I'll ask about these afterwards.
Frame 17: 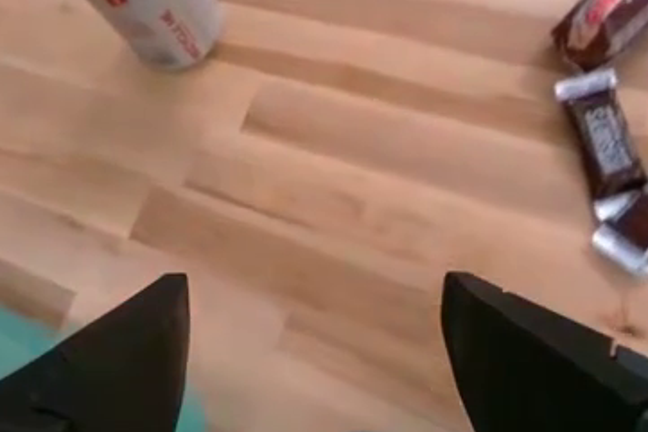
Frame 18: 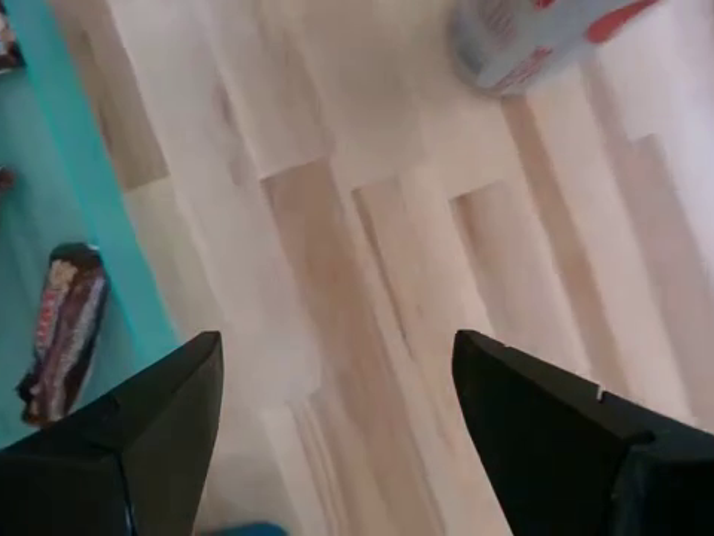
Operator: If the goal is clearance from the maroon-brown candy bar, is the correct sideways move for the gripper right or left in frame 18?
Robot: right
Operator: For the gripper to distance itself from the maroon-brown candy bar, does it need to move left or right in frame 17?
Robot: left
